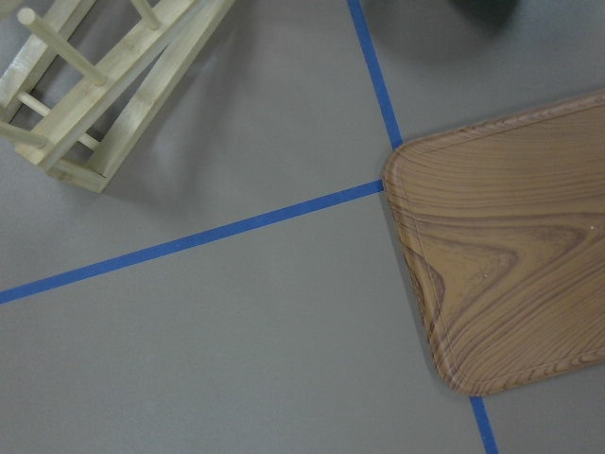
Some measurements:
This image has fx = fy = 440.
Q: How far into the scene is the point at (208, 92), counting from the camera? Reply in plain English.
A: Looks like 38.2 cm.
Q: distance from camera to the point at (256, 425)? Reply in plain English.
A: Maybe 36.6 cm.
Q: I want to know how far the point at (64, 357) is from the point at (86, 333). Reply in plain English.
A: ~2.8 cm
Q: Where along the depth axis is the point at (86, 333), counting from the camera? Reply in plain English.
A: It's roughly 37.2 cm from the lens.
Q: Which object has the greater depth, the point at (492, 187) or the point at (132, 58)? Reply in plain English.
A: Farther: the point at (492, 187)
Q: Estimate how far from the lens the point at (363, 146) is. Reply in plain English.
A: Estimated at 37.7 cm.
